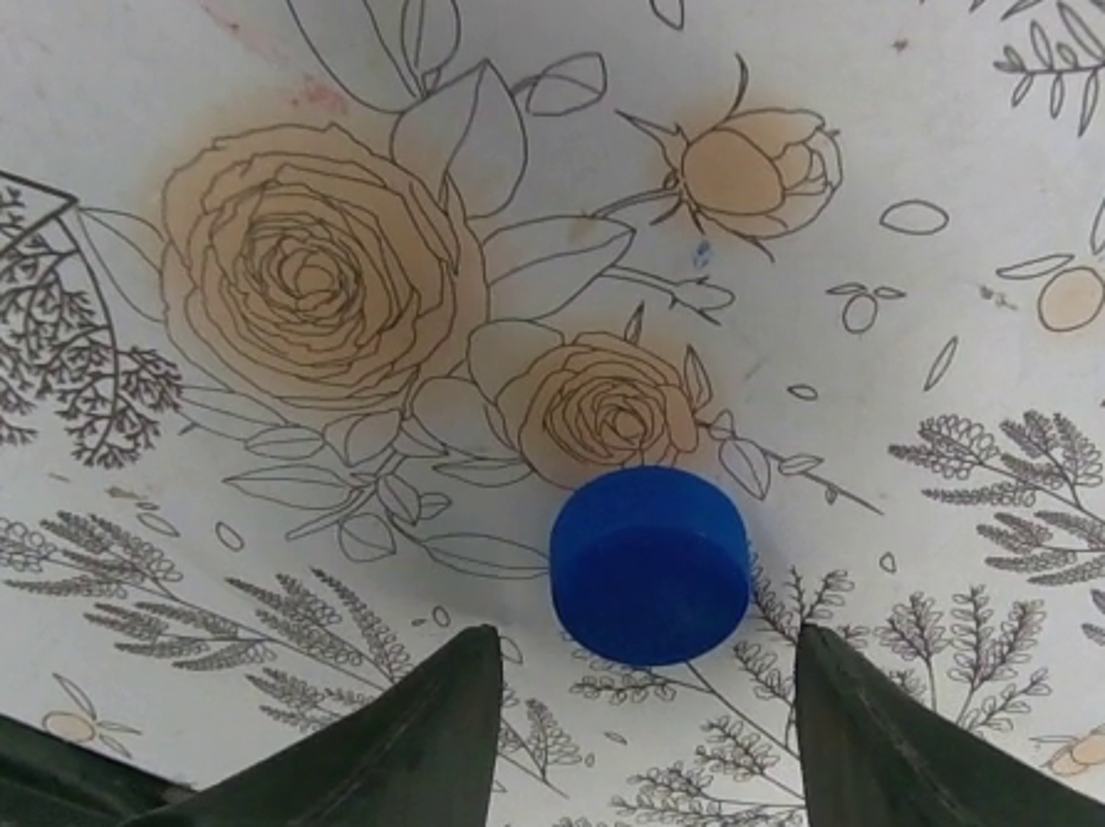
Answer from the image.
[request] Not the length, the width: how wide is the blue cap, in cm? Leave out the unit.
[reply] 2.9
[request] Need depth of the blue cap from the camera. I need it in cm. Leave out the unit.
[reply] 13.8
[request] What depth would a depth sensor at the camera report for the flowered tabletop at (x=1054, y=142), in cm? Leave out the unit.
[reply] 11.6
